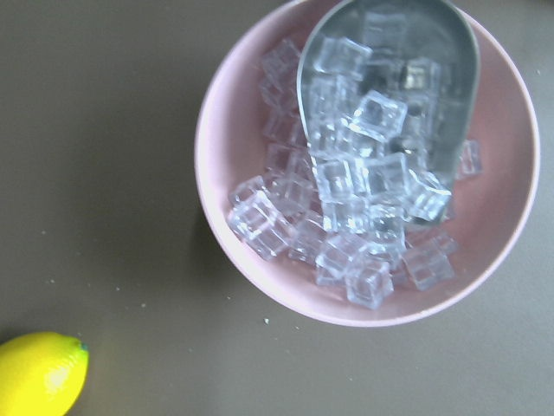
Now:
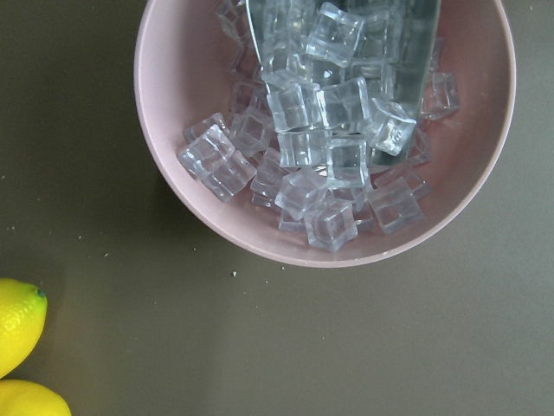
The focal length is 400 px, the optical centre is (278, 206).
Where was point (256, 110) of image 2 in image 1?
[296, 174]
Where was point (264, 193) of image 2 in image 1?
[300, 250]
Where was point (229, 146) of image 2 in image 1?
[273, 210]
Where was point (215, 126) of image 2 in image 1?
[261, 192]
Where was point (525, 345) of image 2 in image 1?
[538, 381]
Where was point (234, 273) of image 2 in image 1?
[266, 320]
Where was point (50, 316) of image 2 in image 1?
[88, 366]
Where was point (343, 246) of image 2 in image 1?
[381, 303]
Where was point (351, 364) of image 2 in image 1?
[378, 404]
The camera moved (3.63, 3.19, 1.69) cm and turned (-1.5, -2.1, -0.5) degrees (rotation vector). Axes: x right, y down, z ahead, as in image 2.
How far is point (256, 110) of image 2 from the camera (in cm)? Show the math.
In image 1: (296, 174)
Lens distortion: small
Corrected for the turn = (296, 174) rotated by (1.5, 2.1, 0.5) degrees = (311, 164)
Shift in x = 311 - 256 = 55 px
Pixels from centre = 311 - 278 = 33 px
Depth = (focal length * move right - pixels from centre * move ahead) / shift = (400 * 3.63 - 33 * 1.69) / 55 = (1452 - 55.77) / 55 = 1396.23 / 55 = 25.4 cm
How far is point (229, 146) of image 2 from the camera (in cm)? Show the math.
In image 1: (273, 210)
Lens distortion: small
Corrected for the turn = (273, 210) rotated by (1.5, 2.1, 0.5) degrees = (288, 200)
Shift in x = 288 - 229 = 59 px
Pixels from centre = 288 - 278 = 10 px
Depth = (focal length * move right - pixels from centre * move ahead) / shift = (400 * 3.63 - 10 * 1.69) / 59 = (1452 - 16.9) / 59 = 1435.1 / 59 = 24.3 cm
